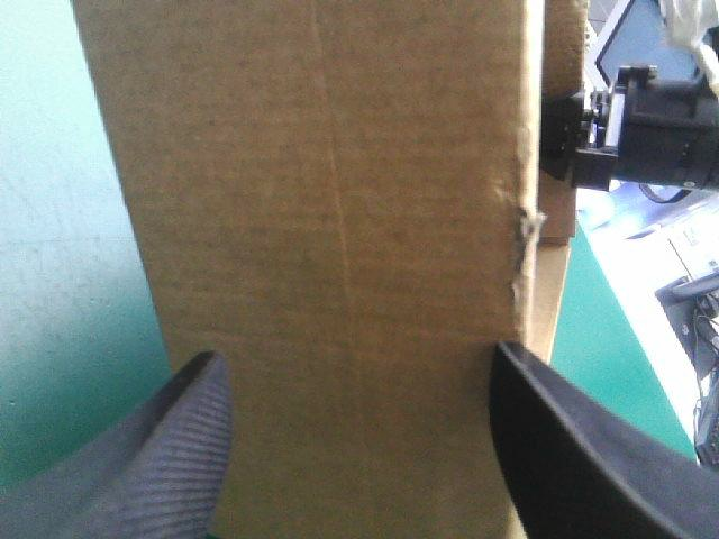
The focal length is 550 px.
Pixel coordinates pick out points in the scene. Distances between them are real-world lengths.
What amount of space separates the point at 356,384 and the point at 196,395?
0.147 ft

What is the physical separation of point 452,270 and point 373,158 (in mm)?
28

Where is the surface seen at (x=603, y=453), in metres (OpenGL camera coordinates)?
(0.034, -0.029, -0.076)

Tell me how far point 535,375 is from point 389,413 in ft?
0.139

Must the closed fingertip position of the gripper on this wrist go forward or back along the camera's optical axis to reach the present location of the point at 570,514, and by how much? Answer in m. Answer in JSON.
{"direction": "back", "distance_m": 0.038}

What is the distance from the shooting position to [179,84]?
0.117 meters

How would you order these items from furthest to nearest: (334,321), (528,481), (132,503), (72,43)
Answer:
(72,43), (334,321), (528,481), (132,503)

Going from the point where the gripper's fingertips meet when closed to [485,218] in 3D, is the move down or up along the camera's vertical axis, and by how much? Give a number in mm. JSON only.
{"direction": "up", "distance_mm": 36}

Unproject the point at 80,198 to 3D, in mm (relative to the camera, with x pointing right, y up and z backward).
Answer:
(-189, 30, -385)

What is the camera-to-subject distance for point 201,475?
10.0 cm

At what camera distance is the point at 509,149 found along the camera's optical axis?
0.102 m

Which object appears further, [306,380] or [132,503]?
[306,380]

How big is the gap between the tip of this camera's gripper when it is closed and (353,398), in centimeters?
1.4

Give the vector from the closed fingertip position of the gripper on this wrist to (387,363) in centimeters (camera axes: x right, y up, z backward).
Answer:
(0.6, 0.4, -0.6)

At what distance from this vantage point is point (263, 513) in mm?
157

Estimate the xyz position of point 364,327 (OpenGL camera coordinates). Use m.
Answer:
(0.002, -0.019, -0.125)

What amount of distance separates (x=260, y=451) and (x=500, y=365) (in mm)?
73

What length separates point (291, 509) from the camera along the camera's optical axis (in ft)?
0.501

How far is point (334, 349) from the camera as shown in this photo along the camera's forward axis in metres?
0.129

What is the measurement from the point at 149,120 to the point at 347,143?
0.045 meters

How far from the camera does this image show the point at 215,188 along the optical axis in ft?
0.406

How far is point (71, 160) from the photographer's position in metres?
0.393

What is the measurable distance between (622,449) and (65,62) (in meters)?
0.458

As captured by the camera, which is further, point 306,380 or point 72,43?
point 72,43

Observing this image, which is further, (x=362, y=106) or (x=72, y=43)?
(x=72, y=43)

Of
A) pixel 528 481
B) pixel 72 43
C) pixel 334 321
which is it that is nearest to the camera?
pixel 528 481

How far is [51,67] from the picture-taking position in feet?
1.353
